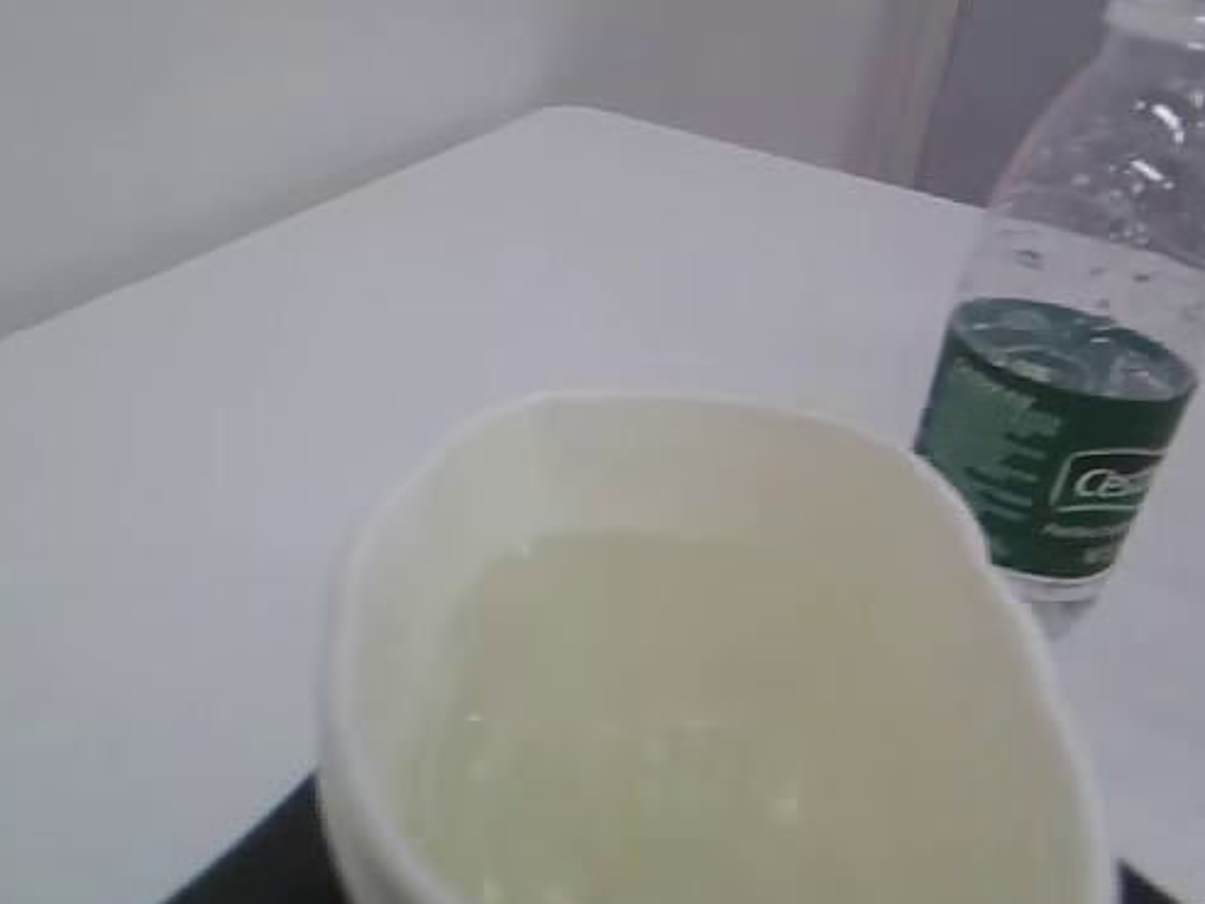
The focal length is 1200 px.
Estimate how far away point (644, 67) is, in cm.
76.9
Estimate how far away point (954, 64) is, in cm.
151.2
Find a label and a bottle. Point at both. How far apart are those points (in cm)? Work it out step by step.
Label: pixel (1049, 462), depth ~ 29.1 cm
Bottle: pixel (1076, 335), depth ~ 28.3 cm
Gap across the image ~ 3.0 cm
Depth gap = 29.1 - 28.3 = 0.8 cm
Distance = sqrt(gap across the image**2 + depth gap**2) = sqrt(3.0**2 + 0.8**2) = 3.1 cm
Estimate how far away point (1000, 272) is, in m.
0.289
